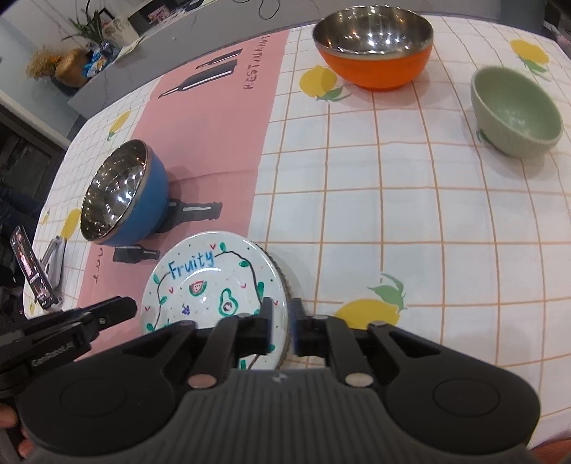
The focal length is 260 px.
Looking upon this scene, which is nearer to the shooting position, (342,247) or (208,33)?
(342,247)

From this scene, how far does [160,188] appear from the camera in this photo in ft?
0.87

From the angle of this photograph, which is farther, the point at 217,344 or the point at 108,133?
the point at 108,133

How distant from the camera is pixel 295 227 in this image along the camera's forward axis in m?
0.24

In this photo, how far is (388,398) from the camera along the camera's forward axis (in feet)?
0.16

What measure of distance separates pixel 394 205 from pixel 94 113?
2620mm

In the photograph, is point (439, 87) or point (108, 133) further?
point (108, 133)

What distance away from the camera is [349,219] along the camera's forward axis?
0.22 metres

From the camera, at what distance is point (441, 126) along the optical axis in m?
0.21

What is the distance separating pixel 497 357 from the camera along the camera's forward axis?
13.9 cm

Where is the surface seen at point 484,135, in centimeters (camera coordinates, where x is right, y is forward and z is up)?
(20.3, 19.5, 10.6)

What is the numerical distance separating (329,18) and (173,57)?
5.329 feet

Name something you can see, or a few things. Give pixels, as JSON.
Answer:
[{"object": "small green bowl", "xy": [516, 111]}]

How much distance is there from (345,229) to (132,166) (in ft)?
0.85

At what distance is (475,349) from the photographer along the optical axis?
0.489 ft

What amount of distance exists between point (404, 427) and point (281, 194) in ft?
0.76

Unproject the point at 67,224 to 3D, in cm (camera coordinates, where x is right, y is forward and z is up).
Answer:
(-44.8, 43.0, 3.4)

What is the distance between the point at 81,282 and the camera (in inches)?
13.62
